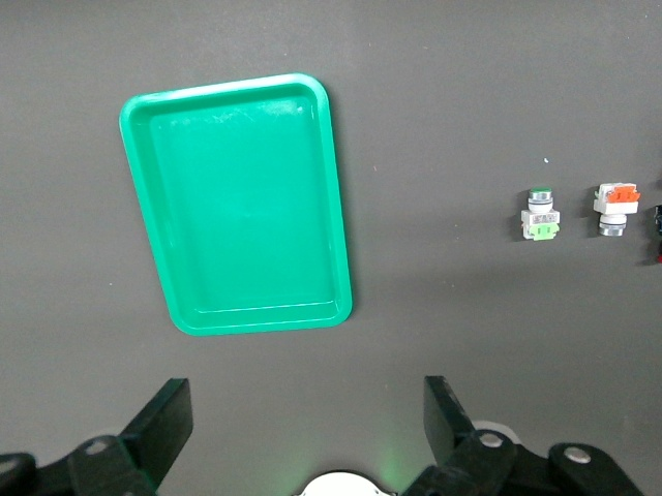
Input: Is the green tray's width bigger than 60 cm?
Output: no
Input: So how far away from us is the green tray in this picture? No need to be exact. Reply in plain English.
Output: The z-distance from the camera to the green tray is 53 cm.
